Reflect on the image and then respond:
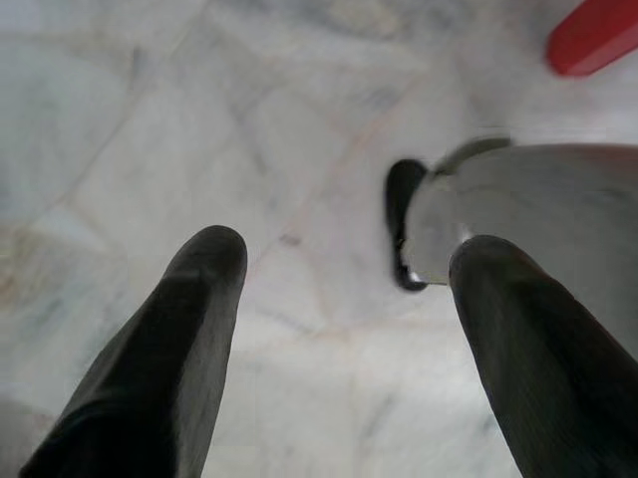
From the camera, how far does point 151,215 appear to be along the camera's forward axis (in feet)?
2.13

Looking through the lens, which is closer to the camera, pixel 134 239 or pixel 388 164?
pixel 388 164

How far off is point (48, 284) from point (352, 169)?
0.55m

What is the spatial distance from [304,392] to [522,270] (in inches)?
24.87

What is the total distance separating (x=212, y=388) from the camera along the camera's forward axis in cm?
7.4

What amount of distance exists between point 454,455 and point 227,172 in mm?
575

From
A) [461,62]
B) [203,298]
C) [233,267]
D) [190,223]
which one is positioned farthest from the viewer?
[190,223]

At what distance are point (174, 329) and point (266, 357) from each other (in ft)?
2.06

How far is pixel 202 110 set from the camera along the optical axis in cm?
61.8

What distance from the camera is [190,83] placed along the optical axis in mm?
615

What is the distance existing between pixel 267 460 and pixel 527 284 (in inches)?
28.54

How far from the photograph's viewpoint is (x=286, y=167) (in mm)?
617

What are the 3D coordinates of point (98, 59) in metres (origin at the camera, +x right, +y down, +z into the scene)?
(-0.349, -0.278, 0.628)

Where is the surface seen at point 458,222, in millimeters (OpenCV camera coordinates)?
(70, -8, 210)

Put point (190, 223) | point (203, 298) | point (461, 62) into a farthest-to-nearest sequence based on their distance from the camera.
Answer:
point (190, 223) > point (461, 62) > point (203, 298)

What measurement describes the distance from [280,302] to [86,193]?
364mm

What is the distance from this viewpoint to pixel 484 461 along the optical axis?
64.0 cm

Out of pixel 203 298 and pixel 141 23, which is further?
pixel 141 23

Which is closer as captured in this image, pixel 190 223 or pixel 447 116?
pixel 447 116

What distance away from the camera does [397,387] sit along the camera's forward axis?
64.1 cm

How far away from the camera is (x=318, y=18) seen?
583 mm

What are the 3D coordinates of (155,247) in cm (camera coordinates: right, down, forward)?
(-27.2, 1.6, 65.7)

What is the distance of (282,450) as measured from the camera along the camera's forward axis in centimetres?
67.8
